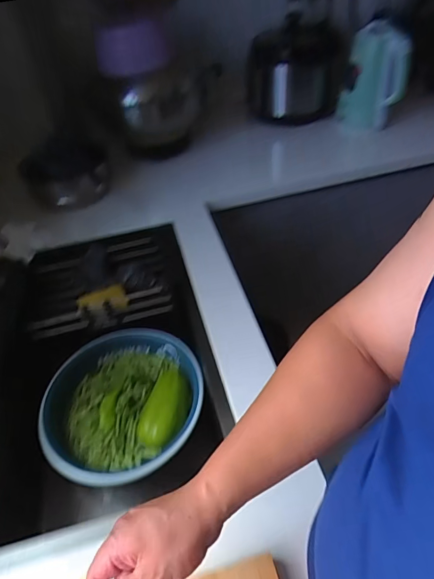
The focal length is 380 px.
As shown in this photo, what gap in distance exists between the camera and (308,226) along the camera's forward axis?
116.8 centimetres

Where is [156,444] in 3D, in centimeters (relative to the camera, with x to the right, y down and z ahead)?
(-11.3, 29.3, 71.4)

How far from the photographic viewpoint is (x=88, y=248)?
94.4 centimetres

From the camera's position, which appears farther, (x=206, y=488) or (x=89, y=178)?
(x=89, y=178)

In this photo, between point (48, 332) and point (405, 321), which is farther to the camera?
point (48, 332)

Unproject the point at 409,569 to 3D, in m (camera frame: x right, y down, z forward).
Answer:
(0.104, 0.151, 0.205)

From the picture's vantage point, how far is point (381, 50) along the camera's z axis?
1099 mm

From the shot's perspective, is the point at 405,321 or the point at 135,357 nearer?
the point at 405,321

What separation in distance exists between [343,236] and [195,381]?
2.422ft

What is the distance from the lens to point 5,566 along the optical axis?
0.473 metres

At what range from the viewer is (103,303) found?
819 millimetres

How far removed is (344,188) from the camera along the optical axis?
113.9cm

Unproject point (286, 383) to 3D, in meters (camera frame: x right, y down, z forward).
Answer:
(0.066, 0.089, 0.360)

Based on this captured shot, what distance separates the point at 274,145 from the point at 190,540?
1.326m

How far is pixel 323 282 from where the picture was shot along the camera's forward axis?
1311 mm

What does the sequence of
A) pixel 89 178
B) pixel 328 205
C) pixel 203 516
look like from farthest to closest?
pixel 328 205, pixel 89 178, pixel 203 516

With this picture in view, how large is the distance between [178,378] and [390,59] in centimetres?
107.9

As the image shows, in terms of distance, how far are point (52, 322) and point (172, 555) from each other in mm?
624

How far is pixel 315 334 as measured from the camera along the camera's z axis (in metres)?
0.369

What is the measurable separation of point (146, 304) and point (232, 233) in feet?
1.395

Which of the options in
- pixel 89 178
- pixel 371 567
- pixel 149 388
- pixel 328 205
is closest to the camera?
pixel 371 567

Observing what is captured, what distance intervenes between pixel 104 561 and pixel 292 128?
1357 millimetres

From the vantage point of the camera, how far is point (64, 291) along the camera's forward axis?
938 mm
